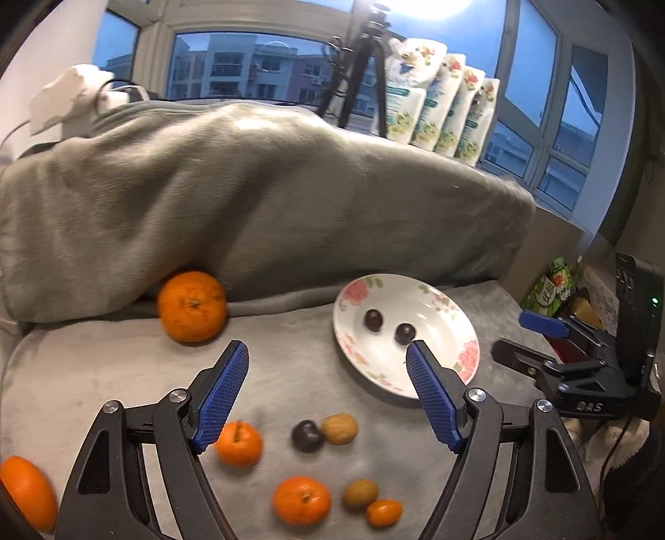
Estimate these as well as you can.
Comparing the grey plush blanket at <290, 366> with pixel <150, 410>, the nearer to the camera is pixel <150, 410>.
Of pixel <316, 197> and the loose dark plum at <307, 435>, the one farther from the camera is pixel <316, 197>.
The direct distance between the loose dark plum at <307, 435> and the grey plush blanket at <290, 366> works out to 78 millimeters.
